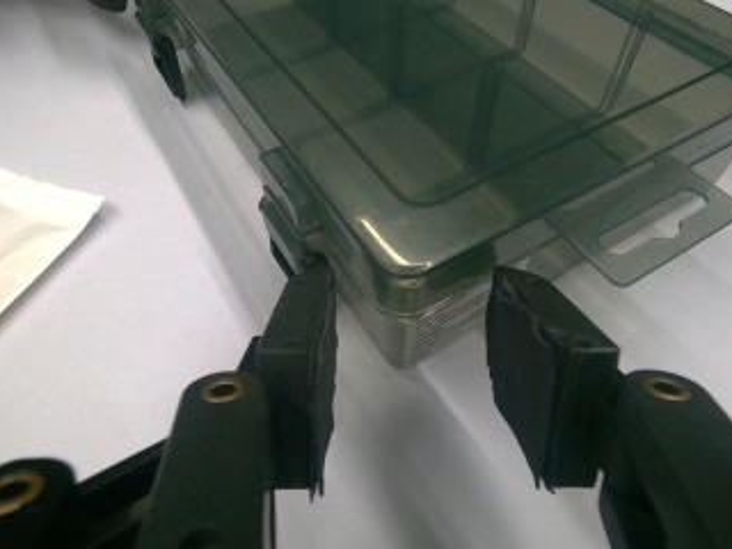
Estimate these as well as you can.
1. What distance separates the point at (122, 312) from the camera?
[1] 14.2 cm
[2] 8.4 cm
1
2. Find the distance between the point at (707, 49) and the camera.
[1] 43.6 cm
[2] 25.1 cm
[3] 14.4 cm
3
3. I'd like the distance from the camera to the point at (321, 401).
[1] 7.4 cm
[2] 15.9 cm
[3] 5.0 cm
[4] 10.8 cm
1
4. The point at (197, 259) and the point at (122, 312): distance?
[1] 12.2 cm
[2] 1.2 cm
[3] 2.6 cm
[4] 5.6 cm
3
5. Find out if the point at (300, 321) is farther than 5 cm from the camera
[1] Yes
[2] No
1
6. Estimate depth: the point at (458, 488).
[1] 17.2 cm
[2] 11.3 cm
2
